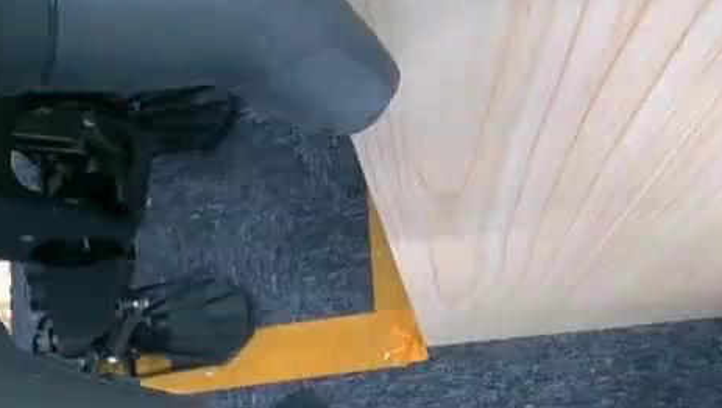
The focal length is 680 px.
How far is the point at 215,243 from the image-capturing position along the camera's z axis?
2.786 feet

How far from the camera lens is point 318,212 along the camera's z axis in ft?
2.792

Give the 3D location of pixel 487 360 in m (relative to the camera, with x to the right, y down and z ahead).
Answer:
(0.145, 0.179, 0.752)

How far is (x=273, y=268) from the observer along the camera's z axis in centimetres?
83.3

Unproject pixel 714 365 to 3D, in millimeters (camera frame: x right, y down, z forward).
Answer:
(399, 181, 722)

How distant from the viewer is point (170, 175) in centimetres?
88.4

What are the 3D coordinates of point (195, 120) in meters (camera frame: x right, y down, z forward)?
(-0.207, -0.103, 0.878)

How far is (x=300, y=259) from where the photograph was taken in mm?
834

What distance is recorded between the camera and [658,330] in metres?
0.740

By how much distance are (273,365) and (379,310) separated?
0.463 ft

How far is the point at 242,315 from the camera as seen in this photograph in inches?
31.87

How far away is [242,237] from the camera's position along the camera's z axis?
849 mm

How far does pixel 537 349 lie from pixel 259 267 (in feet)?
1.140

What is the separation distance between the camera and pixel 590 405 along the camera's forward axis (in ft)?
2.373
